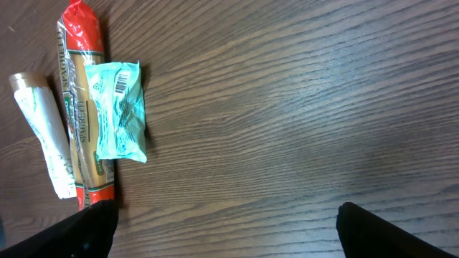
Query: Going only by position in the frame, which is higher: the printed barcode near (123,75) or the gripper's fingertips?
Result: The printed barcode near (123,75)
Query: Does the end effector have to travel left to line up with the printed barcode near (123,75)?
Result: Yes
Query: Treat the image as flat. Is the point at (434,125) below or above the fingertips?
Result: Above
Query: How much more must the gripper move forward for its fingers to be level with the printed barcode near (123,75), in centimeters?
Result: 20.7 cm
